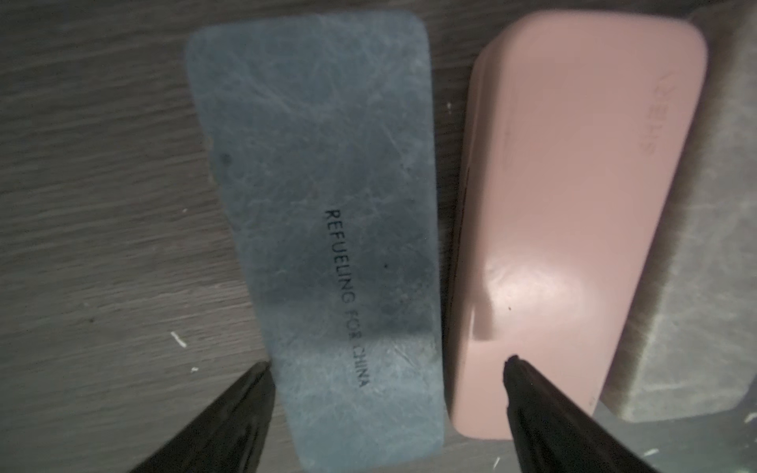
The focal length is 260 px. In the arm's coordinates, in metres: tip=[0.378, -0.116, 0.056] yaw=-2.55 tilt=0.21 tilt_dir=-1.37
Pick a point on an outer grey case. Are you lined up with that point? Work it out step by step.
Outer grey case: pixel (311, 91)
Going straight down, the gripper lands at: (383, 369)
Error right in the picture: about -0.019 m
Error up in the picture: about 0.089 m
Picture right, in the arm's axes = (cos(yaw), sin(yaw)) = (cos(-2.55), sin(-2.55)) = (-0.830, -0.558)
Picture up, in the arm's axes = (-sin(yaw), cos(yaw)) = (0.558, -0.830)
Move = error right * picture right + error up * picture up = -0.019 * (-0.830, -0.558) + 0.089 * (0.558, -0.830) = (0.065, -0.063) m
Goal = tip + move = (0.378, -0.116) + (0.065, -0.063) = (0.443, -0.179) m
Distance to move = sqrt(0.065^2 + (-0.063)^2) = 0.091 m
Lined up (within 0.02 m)? 0.091 >= 0.02, so no
